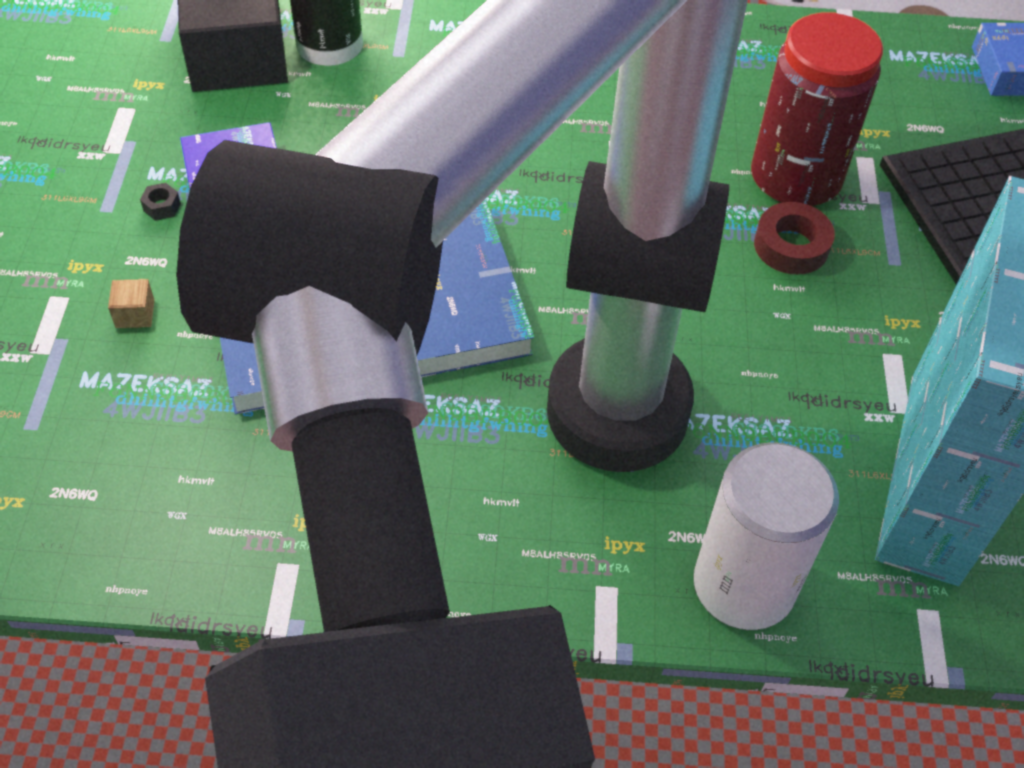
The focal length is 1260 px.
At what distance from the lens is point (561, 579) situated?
2.670ft

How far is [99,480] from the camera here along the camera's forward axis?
84.7cm

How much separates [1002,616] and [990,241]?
24.2cm

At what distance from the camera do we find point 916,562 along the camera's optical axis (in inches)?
32.01

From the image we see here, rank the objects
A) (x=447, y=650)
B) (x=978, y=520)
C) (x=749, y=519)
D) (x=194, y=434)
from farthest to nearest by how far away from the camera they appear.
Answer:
(x=194, y=434) > (x=978, y=520) > (x=749, y=519) > (x=447, y=650)

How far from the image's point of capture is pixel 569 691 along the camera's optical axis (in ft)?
1.47

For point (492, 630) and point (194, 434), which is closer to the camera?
point (492, 630)

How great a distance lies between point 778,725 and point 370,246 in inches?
48.55

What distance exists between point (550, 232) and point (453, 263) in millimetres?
93

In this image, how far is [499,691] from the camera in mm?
431

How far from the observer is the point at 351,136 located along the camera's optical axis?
1.579 feet

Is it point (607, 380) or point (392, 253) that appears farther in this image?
point (607, 380)

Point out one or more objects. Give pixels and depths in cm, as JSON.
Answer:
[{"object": "cube", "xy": [131, 303], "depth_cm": 90.3}, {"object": "jar", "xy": [816, 108], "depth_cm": 92.5}]

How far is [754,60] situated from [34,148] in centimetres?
61.6

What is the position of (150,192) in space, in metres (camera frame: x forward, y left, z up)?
(0.985, 0.282, 0.149)

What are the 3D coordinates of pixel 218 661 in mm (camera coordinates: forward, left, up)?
(1555, 361, -342)

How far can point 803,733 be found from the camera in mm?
1522

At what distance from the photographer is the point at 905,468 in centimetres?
81.5
